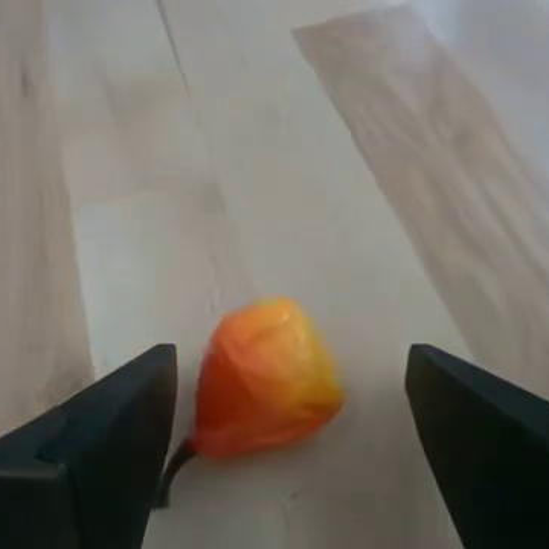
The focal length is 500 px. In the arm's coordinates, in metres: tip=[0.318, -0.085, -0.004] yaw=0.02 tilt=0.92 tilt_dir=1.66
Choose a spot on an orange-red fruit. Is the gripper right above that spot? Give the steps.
Orange-red fruit: at (261, 378)
Going straight down, the gripper lands at: (302, 365)
Offset right in the image: about -0.007 m
Offset up in the image: about -0.008 m
Image right, in the arm's axes = (cos(yaw), sin(yaw)) = (cos(0.02), sin(0.02)) = (1.000, 0.020)
Image up, in the arm's axes = (-sin(yaw), cos(yaw)) = (-0.020, 1.000)
Move = offset right * image right + offset up * image up = -0.007 * (1.000, 0.020) + (-0.008) * (-0.020, 1.000) = (-0.007, -0.008) m
Goal = tip + move = (0.318, -0.085) + (-0.007, -0.008) = (0.311, -0.093) m
Length of the move = sqrt((-0.007)^2 + (-0.008)^2) = 0.011 m
Lined up (within 0.02 m)? 0.011 < 0.02, so yes
